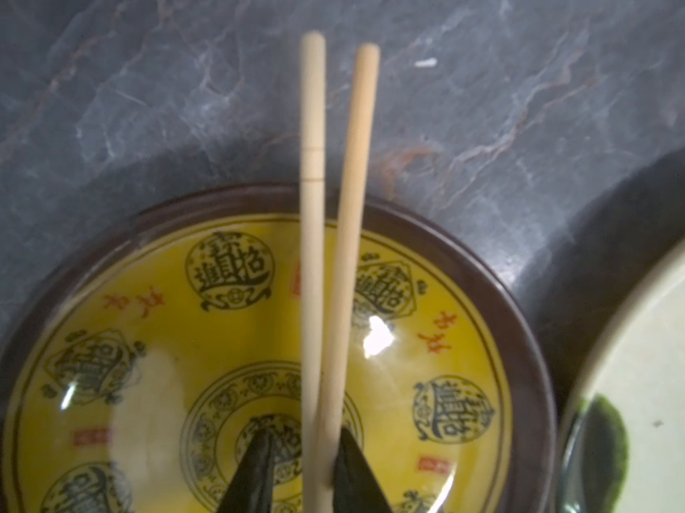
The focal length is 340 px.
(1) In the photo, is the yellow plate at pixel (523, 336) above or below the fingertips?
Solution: Above.
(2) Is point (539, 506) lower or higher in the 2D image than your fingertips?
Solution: Lower.
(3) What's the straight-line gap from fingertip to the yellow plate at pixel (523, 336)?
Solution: About 6.4 centimetres.
